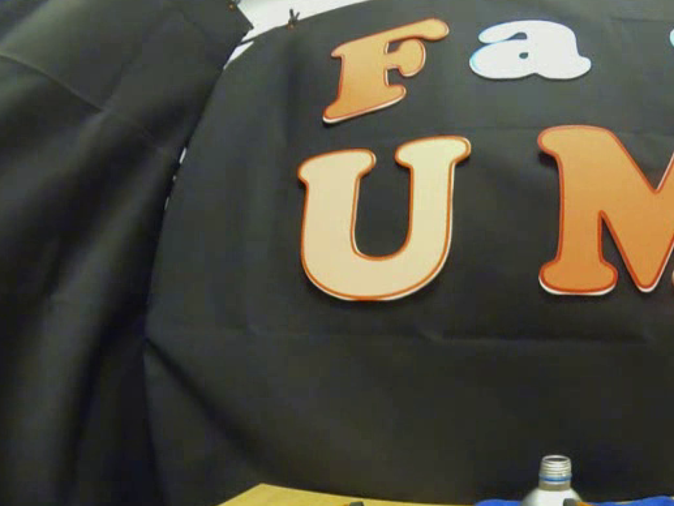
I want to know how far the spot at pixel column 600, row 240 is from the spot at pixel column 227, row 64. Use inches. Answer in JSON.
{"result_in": 46.5}
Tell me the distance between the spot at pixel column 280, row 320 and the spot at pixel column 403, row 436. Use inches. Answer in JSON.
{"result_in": 12.3}
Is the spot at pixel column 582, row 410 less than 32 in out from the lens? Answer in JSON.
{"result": true}
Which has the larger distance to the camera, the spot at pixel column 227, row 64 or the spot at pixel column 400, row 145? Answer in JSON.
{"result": "spot at pixel column 227, row 64"}
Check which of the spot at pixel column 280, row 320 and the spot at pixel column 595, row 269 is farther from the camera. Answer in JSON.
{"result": "spot at pixel column 280, row 320"}
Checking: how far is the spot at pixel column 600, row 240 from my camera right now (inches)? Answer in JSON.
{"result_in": 21.8}
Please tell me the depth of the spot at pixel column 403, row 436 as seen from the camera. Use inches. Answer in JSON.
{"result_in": 23.4}
